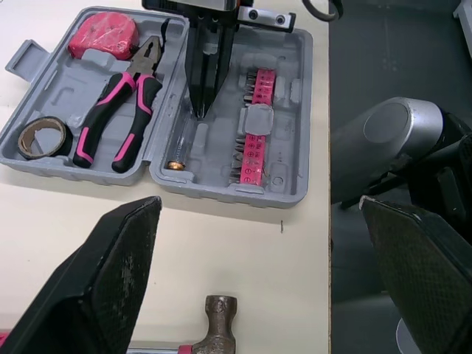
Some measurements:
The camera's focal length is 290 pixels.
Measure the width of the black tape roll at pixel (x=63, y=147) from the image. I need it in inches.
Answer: 1.6 in.
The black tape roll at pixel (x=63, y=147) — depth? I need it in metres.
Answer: 0.232 m.
